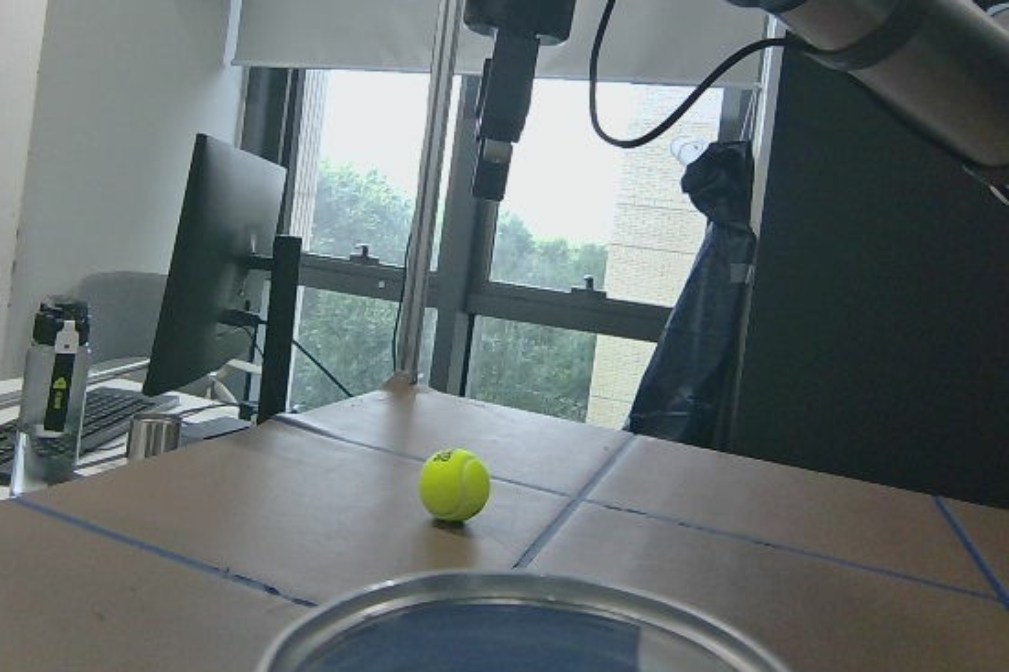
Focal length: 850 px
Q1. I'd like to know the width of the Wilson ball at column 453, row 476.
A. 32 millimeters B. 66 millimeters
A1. B.

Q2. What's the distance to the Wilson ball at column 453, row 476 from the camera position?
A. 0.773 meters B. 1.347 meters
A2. A.

